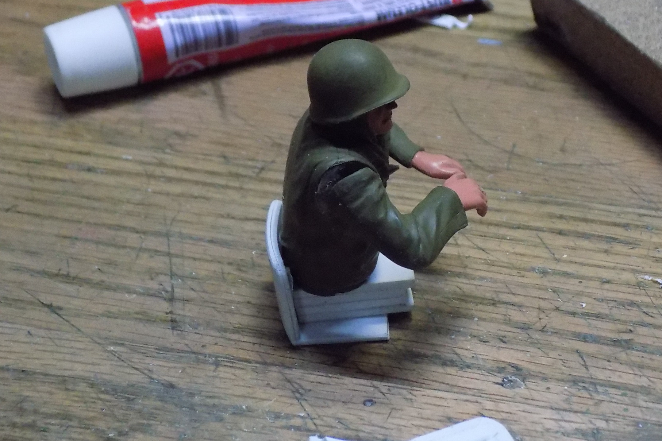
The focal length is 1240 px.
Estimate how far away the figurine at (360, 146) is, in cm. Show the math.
Edges: (342, 39), (342, 293)
True span ≈ 4.6 cm
Span in pixels = 293 − 39 = 254 px
Depth = focal length × true span / span in pixels = 1240 × 4.6 / 254 = 22.5 cm
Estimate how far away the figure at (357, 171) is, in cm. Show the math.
Edges: (343, 39), (343, 293)
True span ≈ 4.6 cm
Span in pixels = 293 − 39 = 254 px
Depth = focal length × true span / span in pixels = 1240 × 4.6 / 254 = 22.5 cm
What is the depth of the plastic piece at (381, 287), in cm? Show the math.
Edges: (272, 272), (414, 272)
True span ≈ 2.7 cm
Span in pixels = 414 − 272 = 142 px
Depth = focal length × true span / span in pixels = 1240 × 2.7 / 142 = 23.6 cm
